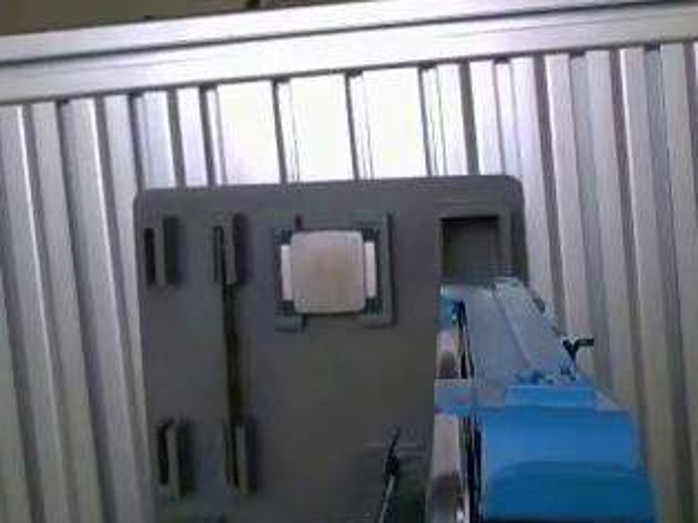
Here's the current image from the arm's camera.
> Depth of pixel (411, 122) from the viewer?
I'd estimate 18.2 inches.
> Camera distance of pixel (453, 58)?
It's roughly 18.0 inches from the lens.
> How far do you reckon pixel (572, 468) is from pixel (453, 58)?
Around 14.6 inches, point to point.
> How far off is pixel (468, 200) from whoever took this picture?
I'd say 17.9 inches.
